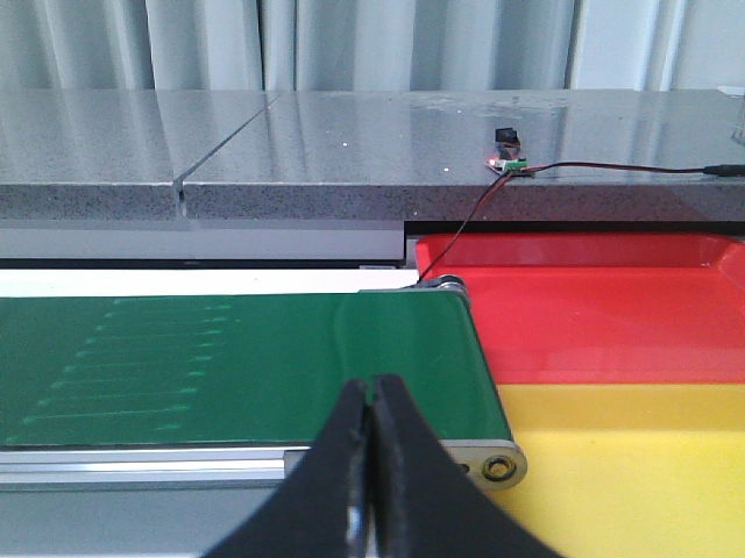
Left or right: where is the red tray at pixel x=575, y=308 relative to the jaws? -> right
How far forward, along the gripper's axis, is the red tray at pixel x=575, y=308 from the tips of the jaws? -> 14.8 inches
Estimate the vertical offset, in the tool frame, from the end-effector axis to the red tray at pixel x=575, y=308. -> down by 5.8 inches
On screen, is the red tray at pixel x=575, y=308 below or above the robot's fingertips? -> above
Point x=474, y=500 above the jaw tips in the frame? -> no
